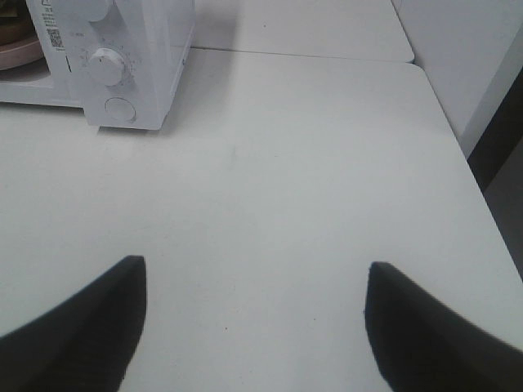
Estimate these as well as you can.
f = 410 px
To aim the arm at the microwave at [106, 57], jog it sixteen centimetres to the left and four centimetres up.
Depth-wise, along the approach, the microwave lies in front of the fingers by thirty-six centimetres.
